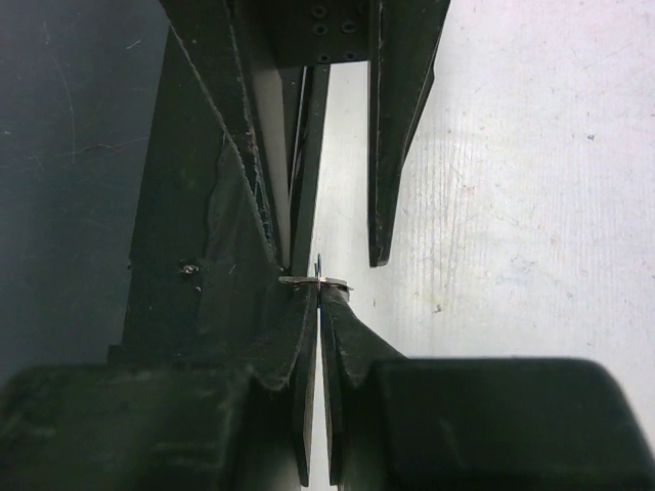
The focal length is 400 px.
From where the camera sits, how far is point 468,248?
0.323 meters

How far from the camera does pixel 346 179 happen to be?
13.50 inches

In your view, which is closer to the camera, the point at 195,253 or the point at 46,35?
the point at 195,253

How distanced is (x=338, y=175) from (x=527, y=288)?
0.177m

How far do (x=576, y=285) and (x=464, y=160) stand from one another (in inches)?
5.19

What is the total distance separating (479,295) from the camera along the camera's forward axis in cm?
31.6

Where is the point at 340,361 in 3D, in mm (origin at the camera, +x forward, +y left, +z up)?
(79, -3, -23)

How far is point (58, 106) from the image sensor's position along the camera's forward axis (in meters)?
0.381

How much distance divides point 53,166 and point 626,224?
497 millimetres

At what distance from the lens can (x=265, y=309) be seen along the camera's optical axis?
0.333 meters

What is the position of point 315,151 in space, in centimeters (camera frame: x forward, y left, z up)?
(35.0, 0.8, 8.0)

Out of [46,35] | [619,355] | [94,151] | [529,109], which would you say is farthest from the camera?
[46,35]

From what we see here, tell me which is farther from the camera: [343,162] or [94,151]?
[94,151]

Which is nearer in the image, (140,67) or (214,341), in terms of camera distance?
(214,341)

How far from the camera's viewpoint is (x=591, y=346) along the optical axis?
0.302 m

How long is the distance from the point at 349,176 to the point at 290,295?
0.112m

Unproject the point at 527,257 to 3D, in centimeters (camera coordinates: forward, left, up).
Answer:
(31.7, -16.0, -1.0)

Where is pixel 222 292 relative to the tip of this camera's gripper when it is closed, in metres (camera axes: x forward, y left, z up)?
(0.188, 0.083, -0.021)

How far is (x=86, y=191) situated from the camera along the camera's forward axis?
364 millimetres

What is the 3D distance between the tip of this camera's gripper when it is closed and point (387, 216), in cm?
4.5

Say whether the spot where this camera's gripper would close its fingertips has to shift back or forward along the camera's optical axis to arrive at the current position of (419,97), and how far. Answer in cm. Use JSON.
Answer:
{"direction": "back", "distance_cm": 4.5}

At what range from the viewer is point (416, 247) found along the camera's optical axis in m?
0.327

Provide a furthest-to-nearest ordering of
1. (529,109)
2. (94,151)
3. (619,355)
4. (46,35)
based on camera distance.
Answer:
(46,35) → (94,151) → (529,109) → (619,355)

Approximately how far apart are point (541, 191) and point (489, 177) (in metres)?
0.042

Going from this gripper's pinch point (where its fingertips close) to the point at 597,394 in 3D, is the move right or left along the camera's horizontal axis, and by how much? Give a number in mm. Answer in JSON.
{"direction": "right", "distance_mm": 25}

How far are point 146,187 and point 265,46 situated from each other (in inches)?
10.54

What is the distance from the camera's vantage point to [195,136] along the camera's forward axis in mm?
361
